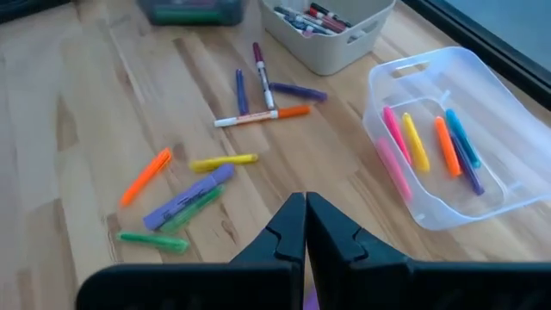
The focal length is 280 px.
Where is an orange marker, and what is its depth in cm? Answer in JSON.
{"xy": [161, 160], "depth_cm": 36.4}
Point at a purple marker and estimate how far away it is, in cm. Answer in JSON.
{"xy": [153, 220], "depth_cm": 32.2}
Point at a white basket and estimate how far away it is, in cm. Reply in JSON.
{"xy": [325, 52], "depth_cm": 38.7}
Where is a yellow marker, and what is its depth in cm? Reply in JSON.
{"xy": [419, 155], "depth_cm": 35.1}
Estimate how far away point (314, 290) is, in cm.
29.0
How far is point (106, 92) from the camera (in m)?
0.432
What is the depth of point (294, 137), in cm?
38.3
